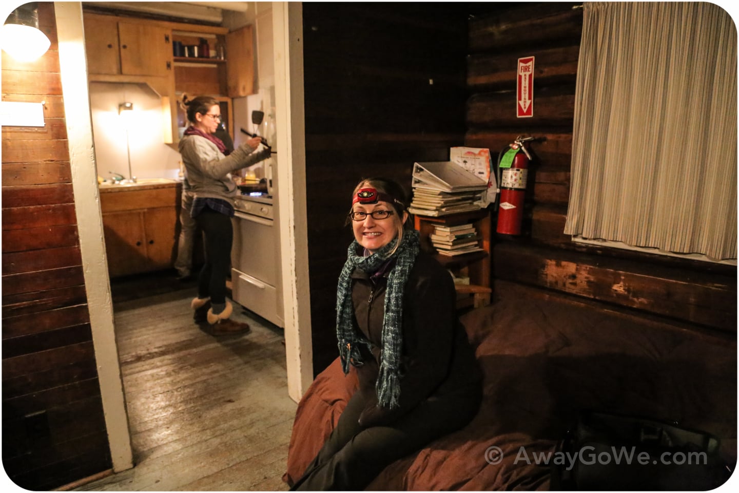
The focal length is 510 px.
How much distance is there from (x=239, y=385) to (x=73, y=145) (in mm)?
1721

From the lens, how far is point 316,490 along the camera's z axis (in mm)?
1724

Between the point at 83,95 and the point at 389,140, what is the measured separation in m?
1.59

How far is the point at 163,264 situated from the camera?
538cm

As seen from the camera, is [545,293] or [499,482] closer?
[499,482]

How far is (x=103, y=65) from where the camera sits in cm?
496

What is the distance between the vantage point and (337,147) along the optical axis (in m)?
2.79

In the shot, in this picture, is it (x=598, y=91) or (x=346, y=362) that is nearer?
(x=346, y=362)

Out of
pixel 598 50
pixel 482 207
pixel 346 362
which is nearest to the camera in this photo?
pixel 346 362

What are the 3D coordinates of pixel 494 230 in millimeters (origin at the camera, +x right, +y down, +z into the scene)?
(814, -105, 3311)

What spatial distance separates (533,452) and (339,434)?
68cm

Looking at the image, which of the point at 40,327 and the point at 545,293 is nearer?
the point at 40,327

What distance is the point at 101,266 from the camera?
2207 millimetres

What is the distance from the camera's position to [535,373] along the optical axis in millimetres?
2094

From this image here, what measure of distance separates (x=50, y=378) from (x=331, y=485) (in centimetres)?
135

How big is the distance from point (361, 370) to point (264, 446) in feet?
3.03

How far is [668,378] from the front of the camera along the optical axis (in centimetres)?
202

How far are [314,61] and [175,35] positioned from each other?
3650mm

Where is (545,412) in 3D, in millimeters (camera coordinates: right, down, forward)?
(664, 625, 1914)

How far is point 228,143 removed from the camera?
4.64 metres

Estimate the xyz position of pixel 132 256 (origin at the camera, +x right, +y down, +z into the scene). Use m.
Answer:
(-2.40, 0.10, 5.13)

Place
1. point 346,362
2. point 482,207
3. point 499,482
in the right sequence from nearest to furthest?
point 499,482, point 346,362, point 482,207

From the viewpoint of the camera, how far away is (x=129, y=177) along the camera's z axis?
5.60 metres
